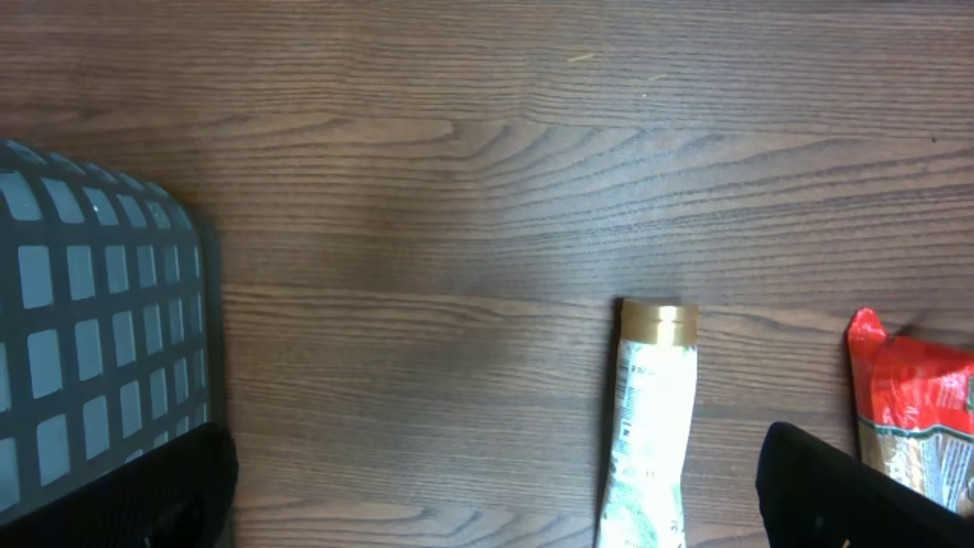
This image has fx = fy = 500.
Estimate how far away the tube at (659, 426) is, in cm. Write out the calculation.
Actual span ≈ 4.8 cm
Edge pixels: (613, 423), (688, 428)
Apparent span = √((688 − 613)² + (428 − 423)²) = 75 px
Depth = focal length × actual span / apparent span = 500 × 4.8 / 75 = 32.0 cm
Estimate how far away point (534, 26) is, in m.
0.346
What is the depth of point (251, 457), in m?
0.381
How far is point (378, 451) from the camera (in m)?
0.376
